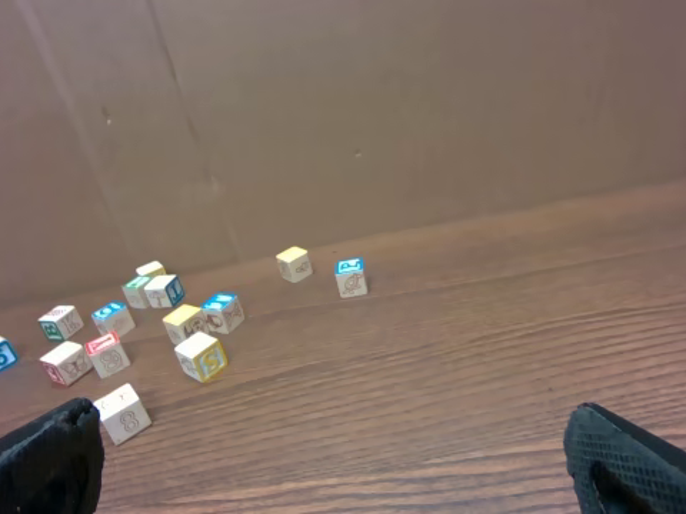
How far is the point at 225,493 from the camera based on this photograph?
0.306m

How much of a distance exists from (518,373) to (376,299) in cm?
17.1

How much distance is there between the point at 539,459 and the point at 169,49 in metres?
0.541

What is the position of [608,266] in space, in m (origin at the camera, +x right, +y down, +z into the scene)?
(0.255, 0.009, 0.443)

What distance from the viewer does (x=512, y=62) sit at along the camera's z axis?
1.742 feet

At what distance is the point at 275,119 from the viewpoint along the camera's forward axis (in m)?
0.563

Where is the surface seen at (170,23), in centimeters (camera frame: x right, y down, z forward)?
(-19.3, -26.2, 51.6)

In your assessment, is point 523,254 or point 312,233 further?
point 312,233

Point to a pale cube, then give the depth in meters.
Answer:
(125, 414), 0.363 meters

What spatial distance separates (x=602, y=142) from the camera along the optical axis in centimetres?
57.2

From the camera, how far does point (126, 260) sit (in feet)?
2.144

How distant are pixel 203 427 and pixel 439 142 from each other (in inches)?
16.38

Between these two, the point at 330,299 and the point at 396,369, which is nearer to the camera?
the point at 396,369

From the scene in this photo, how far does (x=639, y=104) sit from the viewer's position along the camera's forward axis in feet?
1.810

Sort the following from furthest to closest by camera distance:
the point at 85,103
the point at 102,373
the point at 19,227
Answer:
the point at 19,227
the point at 85,103
the point at 102,373

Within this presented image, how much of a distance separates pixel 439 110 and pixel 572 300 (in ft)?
0.905

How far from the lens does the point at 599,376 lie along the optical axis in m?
0.324

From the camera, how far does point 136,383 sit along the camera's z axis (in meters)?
0.438
